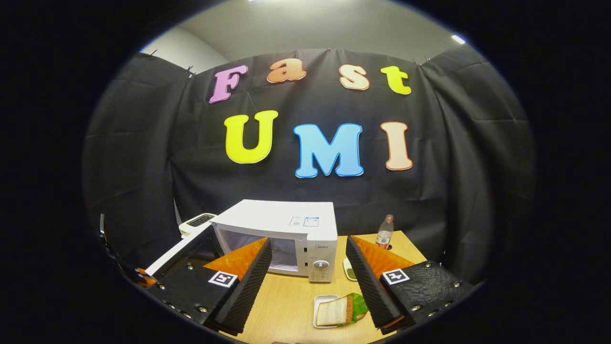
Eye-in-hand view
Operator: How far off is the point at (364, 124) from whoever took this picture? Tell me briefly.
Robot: 72.9 cm, roughly.
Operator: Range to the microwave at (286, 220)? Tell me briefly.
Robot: It's roughly 47.1 cm from the lens.
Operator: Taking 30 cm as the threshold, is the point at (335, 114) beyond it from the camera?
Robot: Yes.
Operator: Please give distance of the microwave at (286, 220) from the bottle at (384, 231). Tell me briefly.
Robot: Close to 38.6 cm.
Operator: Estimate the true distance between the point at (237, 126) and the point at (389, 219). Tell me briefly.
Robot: roughly 88.8 cm
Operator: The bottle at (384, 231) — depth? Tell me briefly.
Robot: The bottle at (384, 231) sits about 51.2 cm away.
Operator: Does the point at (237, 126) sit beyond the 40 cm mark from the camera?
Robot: Yes.
